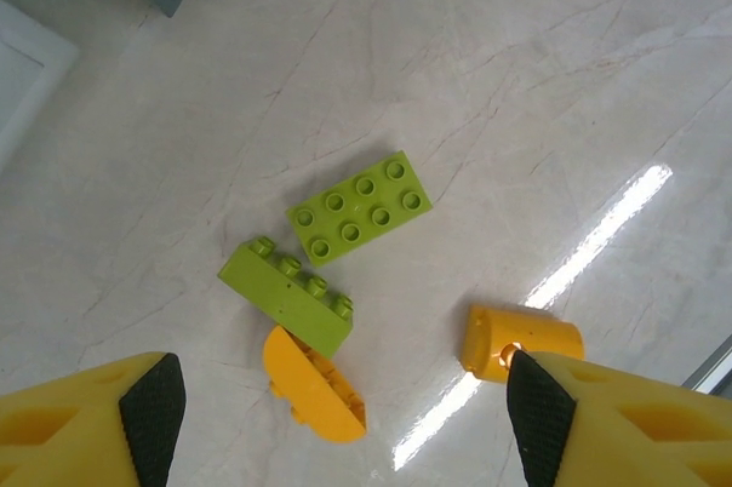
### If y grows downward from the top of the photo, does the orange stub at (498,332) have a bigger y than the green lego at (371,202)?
Yes

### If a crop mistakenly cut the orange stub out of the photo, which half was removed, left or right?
Right

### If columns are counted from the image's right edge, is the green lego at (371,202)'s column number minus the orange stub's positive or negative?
Positive

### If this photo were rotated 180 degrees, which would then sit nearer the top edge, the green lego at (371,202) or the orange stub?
The orange stub

